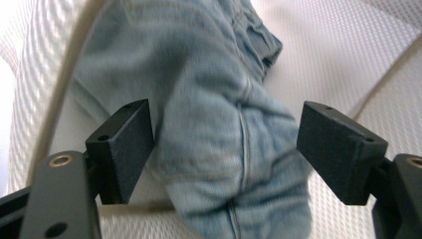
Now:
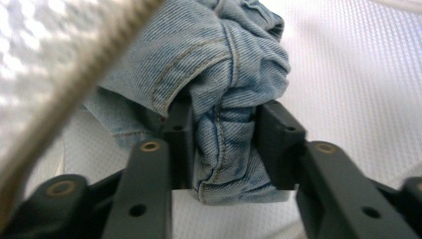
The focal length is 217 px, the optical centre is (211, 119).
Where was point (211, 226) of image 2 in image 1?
hidden
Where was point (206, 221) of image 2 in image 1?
hidden
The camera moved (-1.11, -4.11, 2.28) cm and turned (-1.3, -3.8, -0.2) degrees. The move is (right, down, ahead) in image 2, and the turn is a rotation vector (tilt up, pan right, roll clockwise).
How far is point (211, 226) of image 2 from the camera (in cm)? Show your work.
In image 1: hidden, so can't triangulate
Depth ≈ 14.5 cm
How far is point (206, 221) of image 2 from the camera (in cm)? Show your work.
In image 1: hidden, so can't triangulate
Depth ≈ 14.7 cm
